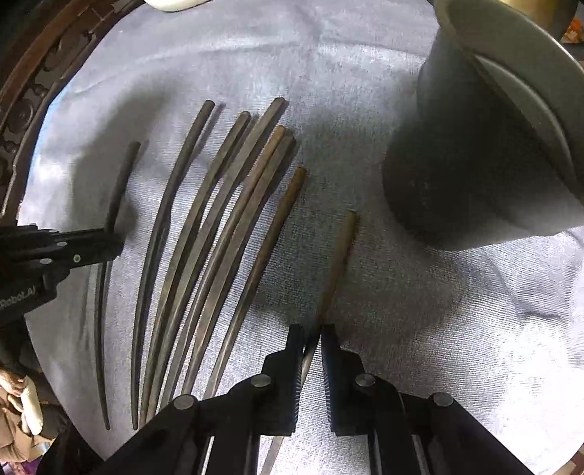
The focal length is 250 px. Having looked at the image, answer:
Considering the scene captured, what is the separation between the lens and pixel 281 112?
14.3 centimetres

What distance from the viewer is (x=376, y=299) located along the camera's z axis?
0.120 metres

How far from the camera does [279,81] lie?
14.9cm

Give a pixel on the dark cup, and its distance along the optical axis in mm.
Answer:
(490, 149), 42 mm

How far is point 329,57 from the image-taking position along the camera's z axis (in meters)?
0.148

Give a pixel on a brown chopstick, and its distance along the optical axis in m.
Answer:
(338, 260), 0.125 m

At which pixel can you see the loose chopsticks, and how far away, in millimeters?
(207, 231), 130 millimeters

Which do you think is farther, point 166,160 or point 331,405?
point 166,160

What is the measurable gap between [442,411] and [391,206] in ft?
0.323

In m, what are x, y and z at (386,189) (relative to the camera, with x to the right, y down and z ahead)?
(0.048, -0.026, 0.122)

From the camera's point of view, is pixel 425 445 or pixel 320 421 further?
pixel 320 421

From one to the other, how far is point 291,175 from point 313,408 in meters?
0.131

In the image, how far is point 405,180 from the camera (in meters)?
0.094

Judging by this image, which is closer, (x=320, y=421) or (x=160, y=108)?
(x=320, y=421)

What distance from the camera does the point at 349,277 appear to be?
124 millimetres

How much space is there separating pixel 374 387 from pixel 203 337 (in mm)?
98

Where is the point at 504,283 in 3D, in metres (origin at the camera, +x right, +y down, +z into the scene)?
(0.125, 0.023, 0.107)

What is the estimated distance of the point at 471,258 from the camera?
114mm

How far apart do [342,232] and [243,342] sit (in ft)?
0.260

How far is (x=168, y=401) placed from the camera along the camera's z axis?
127 mm
